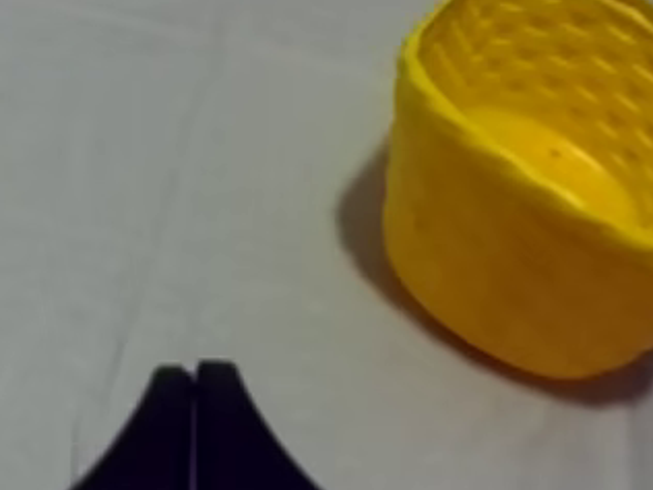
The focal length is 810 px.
Q: Pixel (x=327, y=220) closer than 80 centimeters to the lens? Reply YES or NO.
A: YES
Q: Would you say pixel (x=488, y=34) is behind pixel (x=412, y=259), depth-wise, from the camera's view? Reply YES or NO.
A: YES
Q: How far is pixel (x=306, y=433) to pixel (x=604, y=166), in cm? Tell me briefly.
A: 27.5 centimeters or so.
Q: between pixel (x=604, y=166) and pixel (x=23, y=83) which is further from camera
Tell me briefly.
A: That would be pixel (x=604, y=166).
Q: Estimate the camera's range to pixel (x=306, y=433). Answer in cm. Tell me briefly.
A: The camera is 30.6 centimeters from pixel (x=306, y=433).
